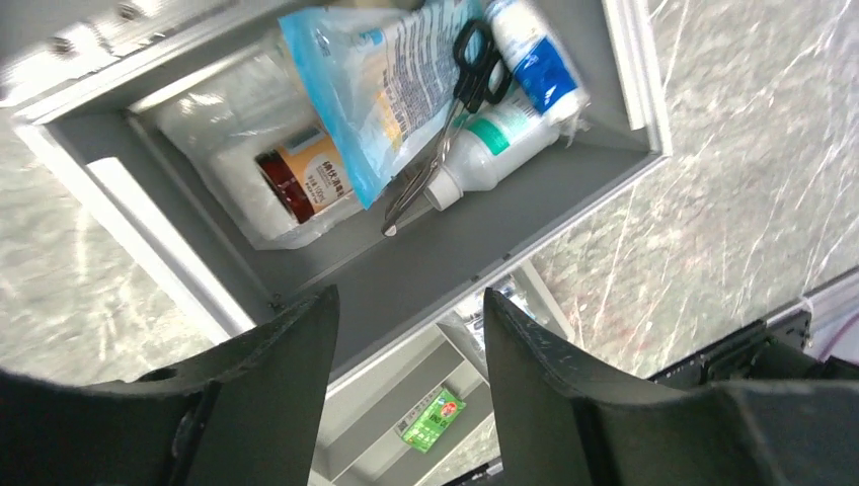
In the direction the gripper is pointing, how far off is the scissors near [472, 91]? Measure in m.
0.173
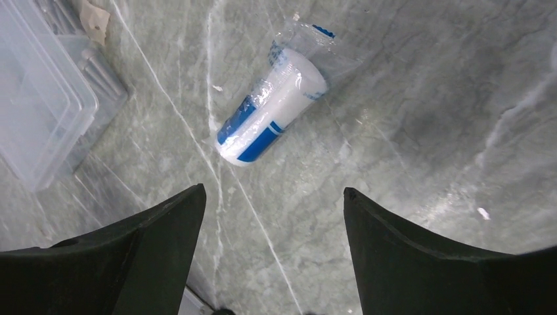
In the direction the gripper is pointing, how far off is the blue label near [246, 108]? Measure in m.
0.050
